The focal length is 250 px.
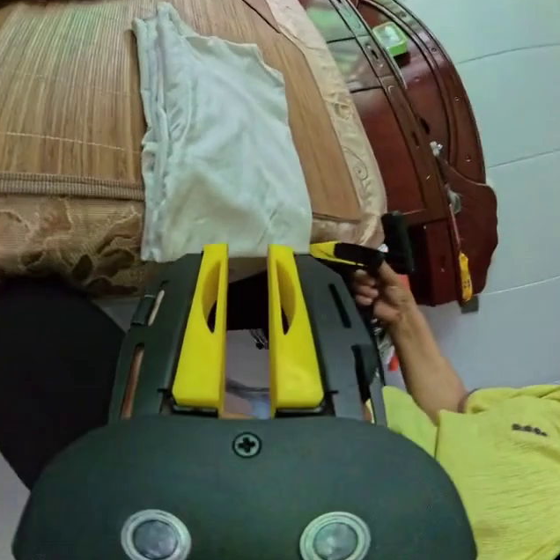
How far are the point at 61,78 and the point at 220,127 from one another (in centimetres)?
24.6

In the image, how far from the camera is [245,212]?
15.01 inches

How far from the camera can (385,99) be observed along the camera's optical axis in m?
1.192

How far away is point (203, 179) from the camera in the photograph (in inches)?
11.63

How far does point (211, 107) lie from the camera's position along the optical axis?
325 mm

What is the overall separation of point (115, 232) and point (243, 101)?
378 mm

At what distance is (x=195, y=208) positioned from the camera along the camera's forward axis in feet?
0.953

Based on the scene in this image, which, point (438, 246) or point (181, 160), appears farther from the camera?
point (438, 246)

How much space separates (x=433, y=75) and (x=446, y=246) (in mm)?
1190

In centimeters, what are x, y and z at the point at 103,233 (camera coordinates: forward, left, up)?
(22.2, 19.0, 4.7)

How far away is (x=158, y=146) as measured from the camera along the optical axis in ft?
0.806

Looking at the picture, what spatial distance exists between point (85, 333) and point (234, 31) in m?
0.857

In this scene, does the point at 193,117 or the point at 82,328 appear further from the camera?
the point at 193,117

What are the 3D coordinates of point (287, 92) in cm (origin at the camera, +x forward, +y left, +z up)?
(70.6, -4.3, 63.9)

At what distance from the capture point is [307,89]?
91.8 centimetres

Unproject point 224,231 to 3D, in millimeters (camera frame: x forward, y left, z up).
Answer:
(347, 79, 70)

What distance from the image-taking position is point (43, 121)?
146 mm

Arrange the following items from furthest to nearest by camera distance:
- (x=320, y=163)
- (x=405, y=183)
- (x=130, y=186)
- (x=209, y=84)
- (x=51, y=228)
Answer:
(x=405, y=183) → (x=320, y=163) → (x=209, y=84) → (x=130, y=186) → (x=51, y=228)

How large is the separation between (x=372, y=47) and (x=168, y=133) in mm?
1797

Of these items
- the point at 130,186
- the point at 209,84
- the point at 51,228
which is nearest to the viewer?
the point at 51,228

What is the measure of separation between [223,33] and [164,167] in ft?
1.882

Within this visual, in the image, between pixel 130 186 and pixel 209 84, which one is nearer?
pixel 130 186

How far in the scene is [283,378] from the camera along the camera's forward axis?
0.072 meters
